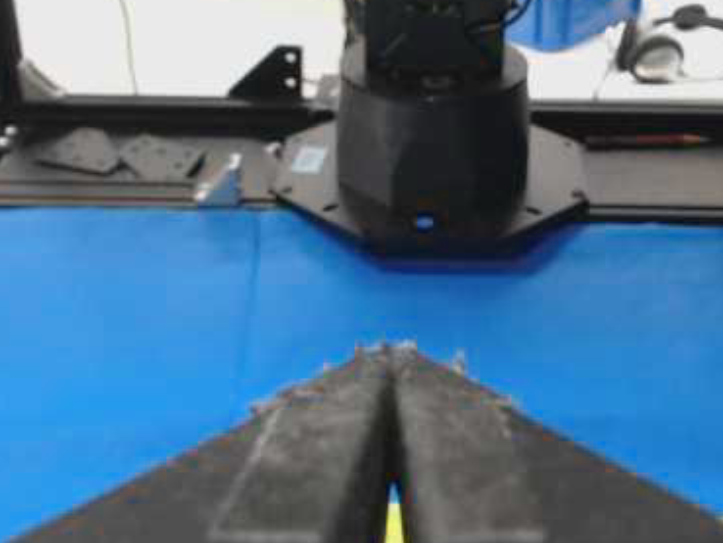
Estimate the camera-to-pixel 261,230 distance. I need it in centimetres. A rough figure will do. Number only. 86
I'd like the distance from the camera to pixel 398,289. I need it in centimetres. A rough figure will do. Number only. 78
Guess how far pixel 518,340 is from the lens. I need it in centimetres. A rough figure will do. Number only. 73
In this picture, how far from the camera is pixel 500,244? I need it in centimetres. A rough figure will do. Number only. 80
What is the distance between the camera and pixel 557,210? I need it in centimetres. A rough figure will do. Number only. 82
